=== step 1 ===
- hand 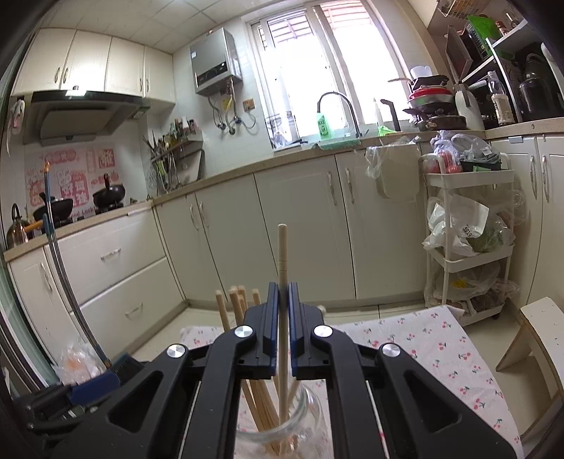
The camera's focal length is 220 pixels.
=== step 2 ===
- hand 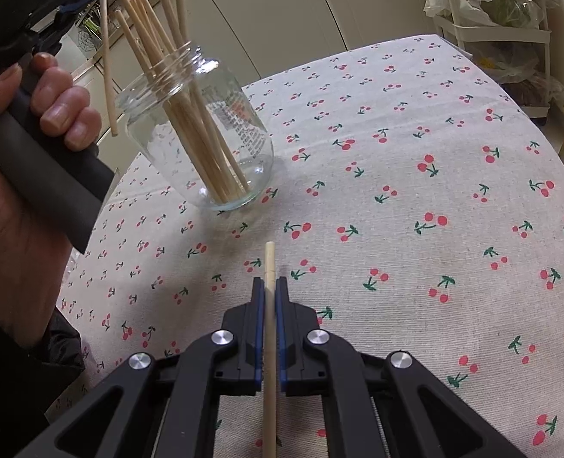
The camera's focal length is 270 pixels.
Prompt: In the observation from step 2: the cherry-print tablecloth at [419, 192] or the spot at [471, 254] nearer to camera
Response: the spot at [471, 254]

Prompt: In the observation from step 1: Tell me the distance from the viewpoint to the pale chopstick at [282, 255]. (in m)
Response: 0.126 meters

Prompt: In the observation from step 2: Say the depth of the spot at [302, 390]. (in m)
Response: 0.068 meters

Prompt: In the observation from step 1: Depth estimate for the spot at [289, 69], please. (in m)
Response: 1.326 meters

